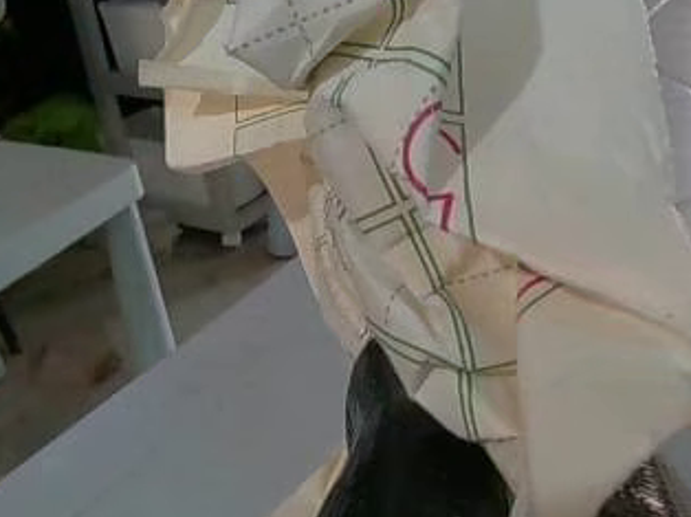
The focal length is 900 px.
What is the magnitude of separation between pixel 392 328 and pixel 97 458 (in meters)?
0.16

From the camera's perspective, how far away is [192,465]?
21.0 centimetres

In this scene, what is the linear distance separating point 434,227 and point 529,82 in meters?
0.02

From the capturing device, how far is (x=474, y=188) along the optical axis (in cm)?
6.9

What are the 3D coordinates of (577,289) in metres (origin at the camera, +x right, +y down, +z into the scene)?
(0.017, 0.002, 0.063)

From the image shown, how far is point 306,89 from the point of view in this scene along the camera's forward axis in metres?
0.09

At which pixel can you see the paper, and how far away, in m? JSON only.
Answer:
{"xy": [467, 135], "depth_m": 0.072}

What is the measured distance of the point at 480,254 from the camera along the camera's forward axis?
0.219 ft

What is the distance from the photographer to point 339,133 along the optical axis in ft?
0.26

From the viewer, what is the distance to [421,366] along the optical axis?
6.8 cm

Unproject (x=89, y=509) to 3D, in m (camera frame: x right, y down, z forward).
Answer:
(-0.056, 0.055, 0.200)

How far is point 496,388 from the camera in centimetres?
6.4

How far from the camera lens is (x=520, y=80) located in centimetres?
7.5

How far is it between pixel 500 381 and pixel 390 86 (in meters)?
0.03

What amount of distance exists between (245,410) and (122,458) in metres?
0.03
